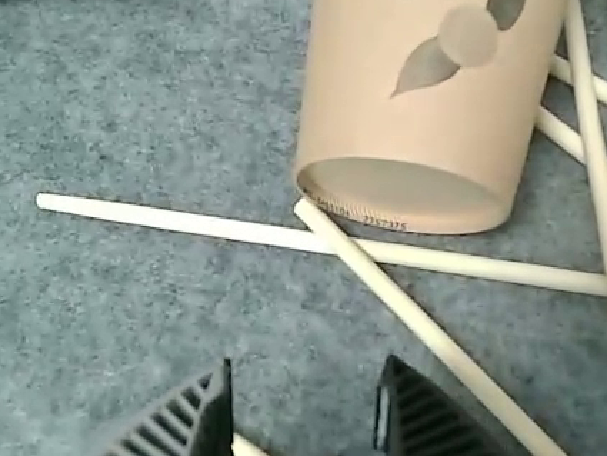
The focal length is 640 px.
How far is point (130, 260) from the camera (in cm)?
17.6
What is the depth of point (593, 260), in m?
0.168
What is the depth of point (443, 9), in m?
0.126
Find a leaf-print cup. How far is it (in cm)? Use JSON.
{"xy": [437, 23], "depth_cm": 12.7}
